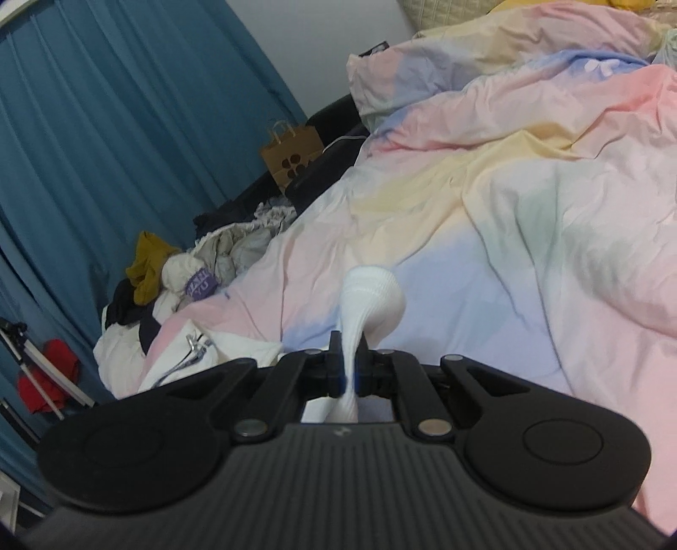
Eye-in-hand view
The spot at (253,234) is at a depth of 959 mm.
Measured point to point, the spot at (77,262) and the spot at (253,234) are 840 mm apart.
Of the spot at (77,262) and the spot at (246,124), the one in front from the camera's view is the spot at (77,262).
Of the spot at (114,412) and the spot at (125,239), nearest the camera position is the spot at (114,412).
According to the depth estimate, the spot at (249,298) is 449 mm from the camera.
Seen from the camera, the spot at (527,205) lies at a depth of 276 mm.
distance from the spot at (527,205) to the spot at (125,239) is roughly 1389 mm
